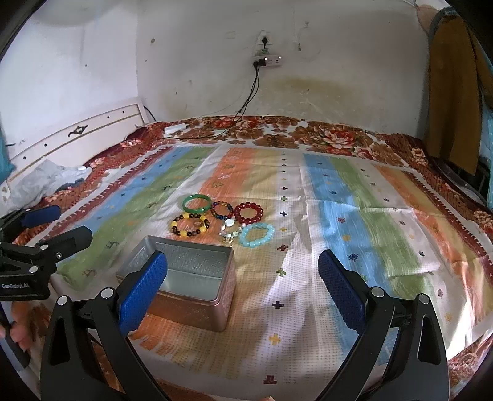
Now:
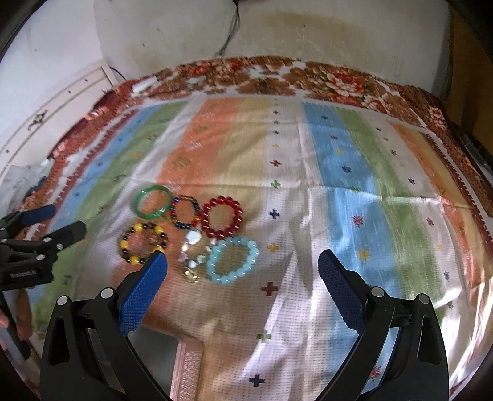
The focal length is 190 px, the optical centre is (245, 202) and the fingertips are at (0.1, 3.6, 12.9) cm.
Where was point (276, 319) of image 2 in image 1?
[288, 264]
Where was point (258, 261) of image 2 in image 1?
[274, 235]
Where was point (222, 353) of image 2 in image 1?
[250, 286]
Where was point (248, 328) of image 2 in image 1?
[270, 268]
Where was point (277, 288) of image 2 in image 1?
[287, 247]
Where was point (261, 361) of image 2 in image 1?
[280, 291]
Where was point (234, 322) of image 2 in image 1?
[259, 266]
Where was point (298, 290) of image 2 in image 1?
[302, 249]
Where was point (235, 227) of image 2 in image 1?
[258, 218]
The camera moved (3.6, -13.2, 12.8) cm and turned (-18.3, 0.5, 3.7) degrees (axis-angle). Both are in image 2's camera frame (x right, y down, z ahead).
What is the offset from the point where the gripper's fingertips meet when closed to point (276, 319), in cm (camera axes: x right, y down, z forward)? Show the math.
In image 1: (288, 264)
Lens distortion: too large to triangulate
Depth by eye ≈ 18.1 cm
Right of the camera ≈ 3.4 cm
Down from the camera ≈ 13.1 cm
From the fingertips = (right, down, depth) − fingertips = (3.4, 13.1, 18.1) − (0.1, 3.6, 12.9) = (3.3, 9.5, 5.2) cm
Would the fingertips close on that exact spot? no
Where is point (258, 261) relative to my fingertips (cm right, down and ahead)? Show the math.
In image 1: (274, 235)
Lens distortion: small
Without the rotation = (274, 235) rotated by (18.3, -0.5, -3.7) degrees = (272, 172)
Disparity in y = 172 − 261 = -89 px
Pixels from centre = 172 − 202 = -30 px
Depth = (focal length × move down − pixels from centre × move ahead) / disparity = (190 × (-13.2) − (-30) × 12.8) / (-89) = (-2508 − (-384)) / (-89) = -2124 / (-89) = 23.9 cm
Right of the camera ≈ 1.7 cm
Down from the camera ≈ 7.8 cm
From the fingertips = (right, down, depth) − fingertips = (1.7, 7.8, 23.9) − (0.1, 3.6, 12.9) = (1.6, 4.2, 11.0) cm
Would the fingertips close on that exact spot? no
